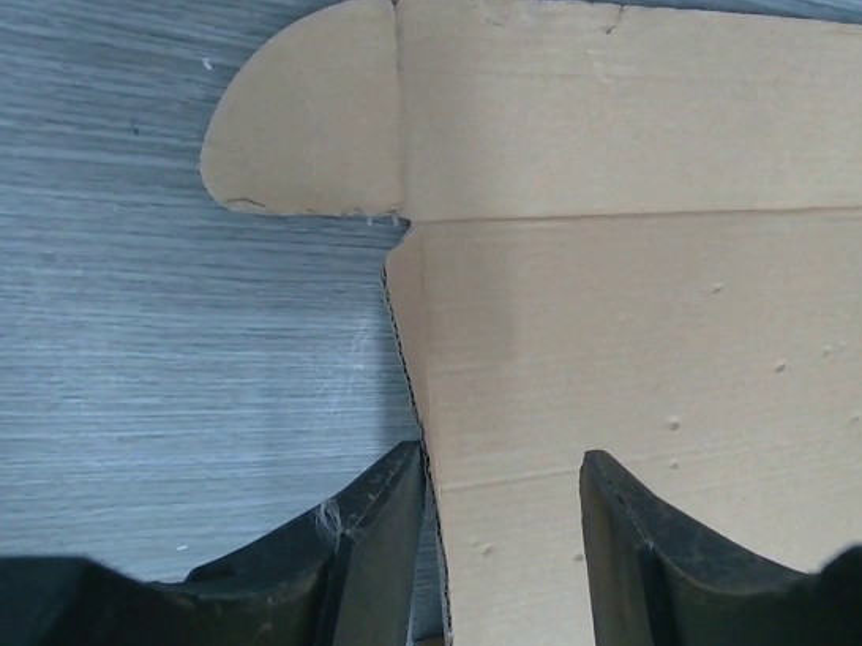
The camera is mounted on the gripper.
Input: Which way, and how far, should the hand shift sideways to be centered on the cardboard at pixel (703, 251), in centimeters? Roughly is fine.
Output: right 7 cm
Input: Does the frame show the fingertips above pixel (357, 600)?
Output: yes
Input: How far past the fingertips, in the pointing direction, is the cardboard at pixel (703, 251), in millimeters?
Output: 89 mm
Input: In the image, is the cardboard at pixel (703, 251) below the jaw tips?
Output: no
